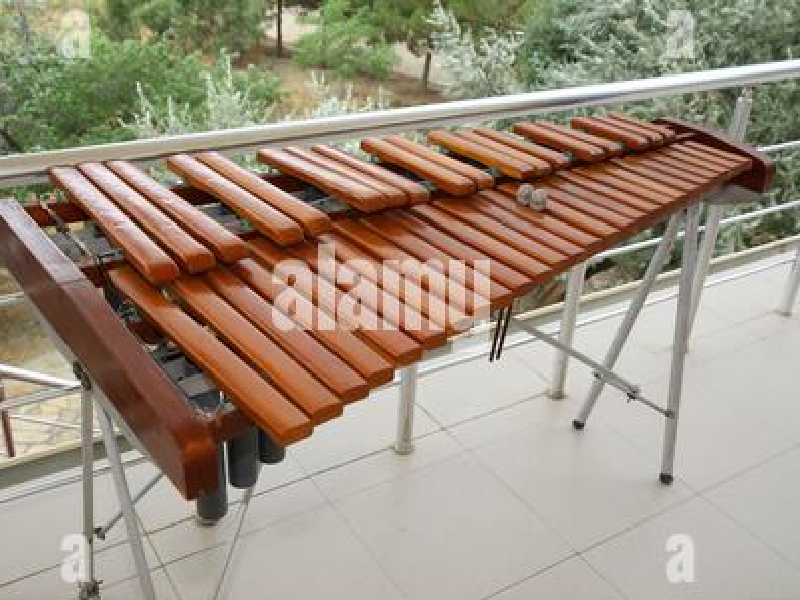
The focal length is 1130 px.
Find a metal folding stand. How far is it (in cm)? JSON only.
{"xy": [676, 333], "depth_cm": 255.1}
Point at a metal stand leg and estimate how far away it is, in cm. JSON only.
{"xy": [680, 343], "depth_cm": 255.3}
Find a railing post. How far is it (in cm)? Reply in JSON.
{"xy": [716, 210], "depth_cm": 296.6}
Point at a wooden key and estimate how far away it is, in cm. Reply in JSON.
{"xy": [216, 361], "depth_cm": 165.4}
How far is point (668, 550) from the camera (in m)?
2.506
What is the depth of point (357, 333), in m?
1.741
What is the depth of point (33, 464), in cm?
264.2
